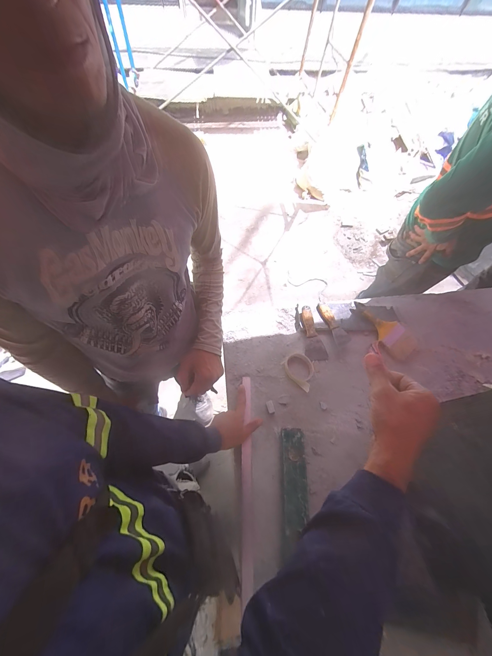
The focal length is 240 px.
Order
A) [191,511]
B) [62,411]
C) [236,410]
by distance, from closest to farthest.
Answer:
[62,411], [191,511], [236,410]

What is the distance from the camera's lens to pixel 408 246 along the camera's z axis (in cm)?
94.7

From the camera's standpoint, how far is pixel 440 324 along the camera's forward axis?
85.7 cm

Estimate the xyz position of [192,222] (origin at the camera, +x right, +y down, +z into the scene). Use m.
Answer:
(-0.092, -0.182, 0.422)

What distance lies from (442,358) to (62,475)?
99.5 centimetres

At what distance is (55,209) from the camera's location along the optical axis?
0.270 metres

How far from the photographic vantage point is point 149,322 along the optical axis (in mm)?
454

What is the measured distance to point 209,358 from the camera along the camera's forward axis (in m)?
0.571

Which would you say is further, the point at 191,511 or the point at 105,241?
the point at 191,511

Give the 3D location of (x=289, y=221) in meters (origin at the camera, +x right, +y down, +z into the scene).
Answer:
(0.380, -0.944, 2.161)

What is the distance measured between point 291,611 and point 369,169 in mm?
2925

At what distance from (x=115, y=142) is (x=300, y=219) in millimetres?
2147

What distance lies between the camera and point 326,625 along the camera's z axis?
0.732ft

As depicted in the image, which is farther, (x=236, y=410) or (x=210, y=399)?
(x=210, y=399)

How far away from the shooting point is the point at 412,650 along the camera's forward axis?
0.373 meters

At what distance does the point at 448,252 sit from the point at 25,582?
3.846 ft

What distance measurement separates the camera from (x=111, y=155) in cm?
25.8

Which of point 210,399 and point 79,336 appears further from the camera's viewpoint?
point 210,399

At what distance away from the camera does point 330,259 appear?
1.973 m

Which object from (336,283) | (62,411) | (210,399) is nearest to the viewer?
(62,411)

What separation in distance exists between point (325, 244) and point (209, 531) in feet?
6.715

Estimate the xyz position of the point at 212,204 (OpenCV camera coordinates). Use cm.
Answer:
(-6.1, -22.6, 44.7)

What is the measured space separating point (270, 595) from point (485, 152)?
2.991ft
